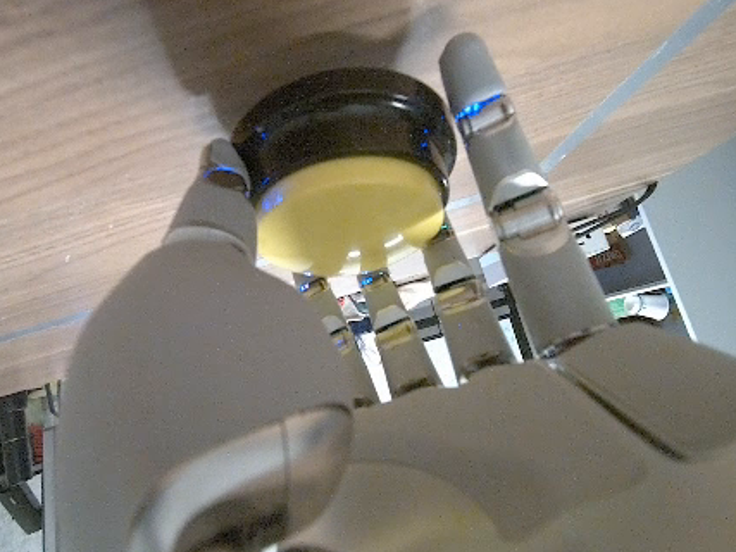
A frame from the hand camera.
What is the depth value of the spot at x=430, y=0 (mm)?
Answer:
126 mm
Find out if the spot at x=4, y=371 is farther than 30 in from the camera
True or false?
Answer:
false
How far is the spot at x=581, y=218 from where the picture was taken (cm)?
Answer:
56.3 cm
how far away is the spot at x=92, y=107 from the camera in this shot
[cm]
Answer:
11.3 cm
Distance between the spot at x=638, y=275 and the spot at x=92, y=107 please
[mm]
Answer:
2285 mm
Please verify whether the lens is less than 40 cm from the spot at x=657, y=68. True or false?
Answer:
true
